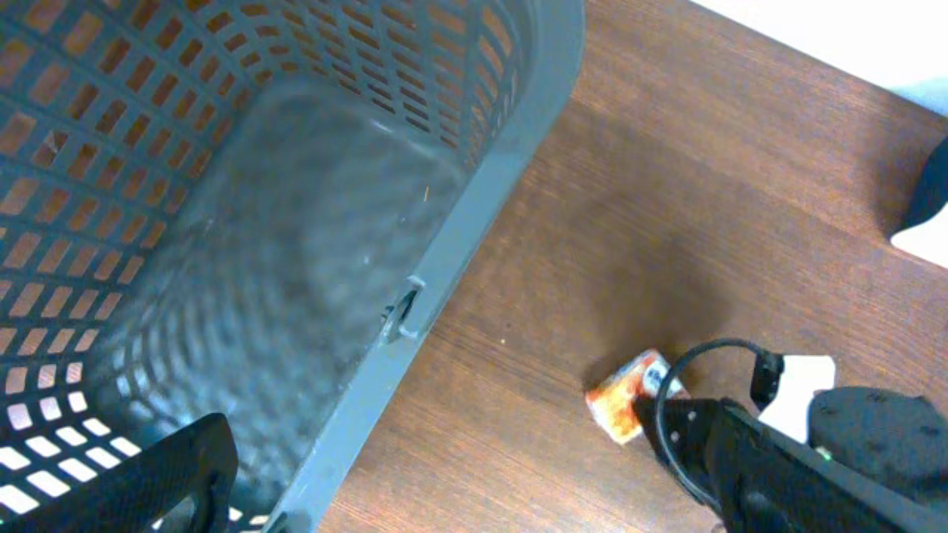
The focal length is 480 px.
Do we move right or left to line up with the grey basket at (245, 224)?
Confirmed: left.
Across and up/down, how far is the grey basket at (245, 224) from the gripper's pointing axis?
It's 21.5 centimetres left and 8.7 centimetres down in the gripper's frame.
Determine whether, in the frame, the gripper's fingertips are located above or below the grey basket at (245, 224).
The gripper's fingertips appear below the grey basket at (245, 224) in the frame.
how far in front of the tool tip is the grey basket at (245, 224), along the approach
34.6 centimetres forward.
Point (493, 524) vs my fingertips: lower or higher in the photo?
Point (493, 524) is lower in the photo.
